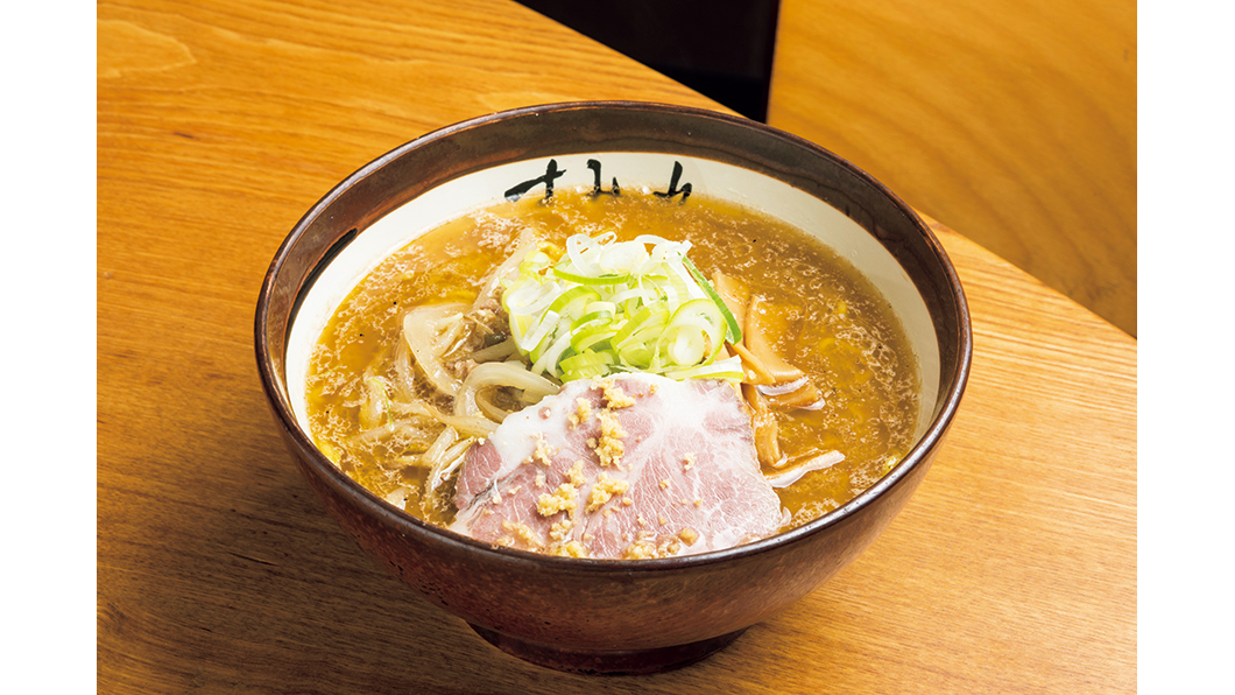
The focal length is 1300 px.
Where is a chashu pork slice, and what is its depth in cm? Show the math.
Position in the image: (621, 472)
Endpoints: (456, 485), (757, 463)
Apparent size = sqrt((757 - 456)^2 + (485 - 463)^2) = 302 px
True size ≈ 9.0 cm
Depth = focal length * true size / apparent size = 1300 * 9.0 / 302 = 38.7 cm
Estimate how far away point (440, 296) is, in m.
0.452
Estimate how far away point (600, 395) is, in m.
0.399
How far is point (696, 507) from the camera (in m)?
0.380
